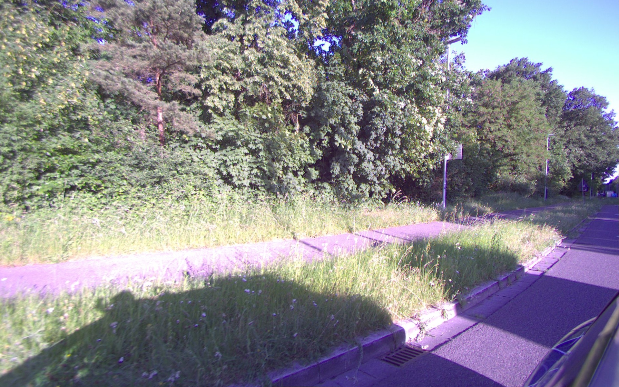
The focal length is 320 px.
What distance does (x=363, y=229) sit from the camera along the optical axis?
33.3 ft

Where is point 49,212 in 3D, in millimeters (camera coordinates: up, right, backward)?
(-503, -5888, -7355)

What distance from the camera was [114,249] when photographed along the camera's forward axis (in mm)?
5932

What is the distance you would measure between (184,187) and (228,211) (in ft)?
4.50

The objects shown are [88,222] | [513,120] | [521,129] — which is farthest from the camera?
[521,129]

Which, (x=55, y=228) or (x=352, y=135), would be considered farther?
(x=352, y=135)

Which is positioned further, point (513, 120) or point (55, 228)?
point (513, 120)

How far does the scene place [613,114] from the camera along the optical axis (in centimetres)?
5178

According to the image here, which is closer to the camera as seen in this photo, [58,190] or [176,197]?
[58,190]

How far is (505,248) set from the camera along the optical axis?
6.87m

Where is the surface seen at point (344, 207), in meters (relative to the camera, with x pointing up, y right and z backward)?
(-0.62, 1.46, -11.99)

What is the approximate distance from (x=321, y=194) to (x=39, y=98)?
861cm

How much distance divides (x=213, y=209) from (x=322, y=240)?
3049mm

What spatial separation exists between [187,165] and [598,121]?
69.5 metres

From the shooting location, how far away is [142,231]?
7.04m

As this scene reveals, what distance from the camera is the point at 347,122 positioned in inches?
503

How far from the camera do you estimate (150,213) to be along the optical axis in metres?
7.50

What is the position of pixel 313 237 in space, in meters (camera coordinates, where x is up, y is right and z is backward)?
(-1.22, 0.22, -8.58)

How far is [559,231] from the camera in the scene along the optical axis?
10750mm

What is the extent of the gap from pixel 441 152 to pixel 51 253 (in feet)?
45.1

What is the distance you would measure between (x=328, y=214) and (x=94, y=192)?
21.4ft

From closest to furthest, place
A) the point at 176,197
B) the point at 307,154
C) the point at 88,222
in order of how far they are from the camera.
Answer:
the point at 88,222 < the point at 176,197 < the point at 307,154

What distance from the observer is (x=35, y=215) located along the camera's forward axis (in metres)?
6.42
